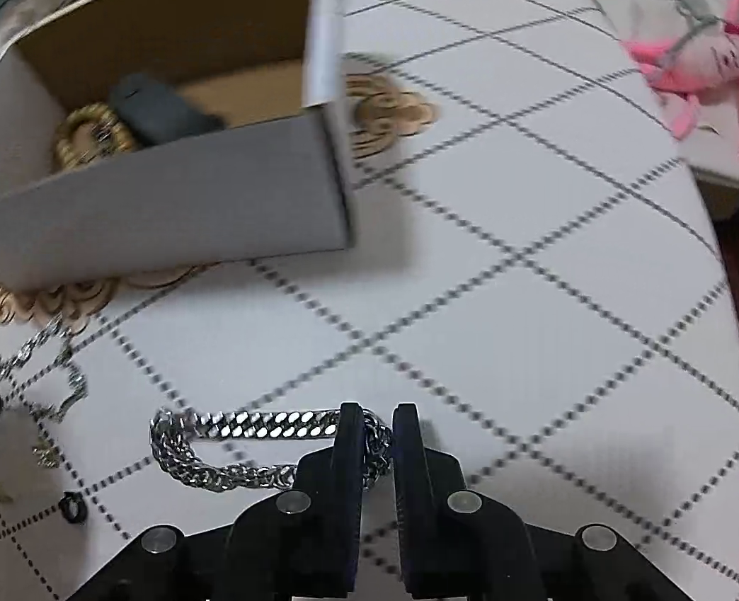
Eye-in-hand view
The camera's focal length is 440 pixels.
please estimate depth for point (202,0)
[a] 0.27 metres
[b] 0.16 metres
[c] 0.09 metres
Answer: [b] 0.16 metres
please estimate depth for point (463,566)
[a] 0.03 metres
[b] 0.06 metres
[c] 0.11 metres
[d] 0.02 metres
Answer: [b] 0.06 metres
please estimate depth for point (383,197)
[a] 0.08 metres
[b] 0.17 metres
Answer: [b] 0.17 metres
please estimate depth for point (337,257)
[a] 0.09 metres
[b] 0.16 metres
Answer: [b] 0.16 metres
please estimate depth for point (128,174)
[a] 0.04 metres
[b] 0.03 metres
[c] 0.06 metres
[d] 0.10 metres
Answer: [d] 0.10 metres
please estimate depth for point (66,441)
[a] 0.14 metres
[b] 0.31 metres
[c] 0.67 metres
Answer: [a] 0.14 metres
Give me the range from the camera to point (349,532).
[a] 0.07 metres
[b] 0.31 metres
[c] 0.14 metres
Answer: [a] 0.07 metres
